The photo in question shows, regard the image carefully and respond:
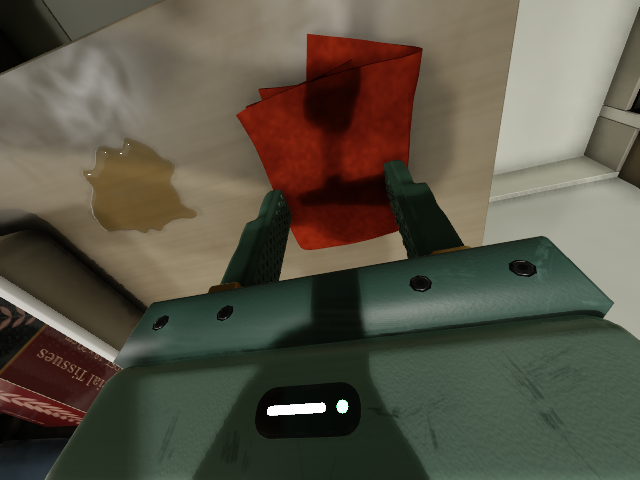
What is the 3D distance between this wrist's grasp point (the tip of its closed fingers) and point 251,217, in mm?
87

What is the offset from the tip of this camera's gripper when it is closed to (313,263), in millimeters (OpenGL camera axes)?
(-14, -51, -89)

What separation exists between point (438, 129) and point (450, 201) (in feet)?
0.186

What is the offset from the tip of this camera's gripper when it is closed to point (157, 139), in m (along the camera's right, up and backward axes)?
(-0.116, 0.038, -0.020)

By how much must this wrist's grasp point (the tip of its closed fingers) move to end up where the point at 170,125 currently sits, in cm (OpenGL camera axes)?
(-10.4, 4.5, -1.4)

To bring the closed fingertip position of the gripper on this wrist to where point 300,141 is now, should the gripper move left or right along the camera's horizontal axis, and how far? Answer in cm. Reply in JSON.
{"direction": "left", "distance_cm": 1.9}

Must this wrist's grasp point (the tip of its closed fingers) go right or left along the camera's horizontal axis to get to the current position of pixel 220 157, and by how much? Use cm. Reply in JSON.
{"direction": "left", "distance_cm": 7.7}

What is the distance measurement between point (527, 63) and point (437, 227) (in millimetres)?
585

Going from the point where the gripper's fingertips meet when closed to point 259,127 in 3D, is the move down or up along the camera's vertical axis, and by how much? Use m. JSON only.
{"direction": "up", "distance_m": 0.033}

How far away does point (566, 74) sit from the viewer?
464mm

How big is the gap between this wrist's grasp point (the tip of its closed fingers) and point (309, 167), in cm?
2.2

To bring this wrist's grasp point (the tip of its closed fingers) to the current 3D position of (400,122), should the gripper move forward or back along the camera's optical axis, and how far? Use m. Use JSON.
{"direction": "back", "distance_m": 0.020}

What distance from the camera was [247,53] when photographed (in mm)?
138

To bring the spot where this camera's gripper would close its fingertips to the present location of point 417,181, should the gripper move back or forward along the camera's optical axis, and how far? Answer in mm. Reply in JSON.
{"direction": "forward", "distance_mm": 32}

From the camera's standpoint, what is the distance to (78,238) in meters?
0.229

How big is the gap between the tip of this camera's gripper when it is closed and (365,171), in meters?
0.023

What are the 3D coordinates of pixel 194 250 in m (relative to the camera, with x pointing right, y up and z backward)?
(-0.115, -0.010, -0.233)

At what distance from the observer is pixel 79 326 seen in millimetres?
220

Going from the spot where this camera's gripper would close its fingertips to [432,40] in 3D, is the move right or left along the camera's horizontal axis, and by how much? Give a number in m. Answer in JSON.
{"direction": "right", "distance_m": 0.050}

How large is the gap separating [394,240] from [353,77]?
0.132 metres
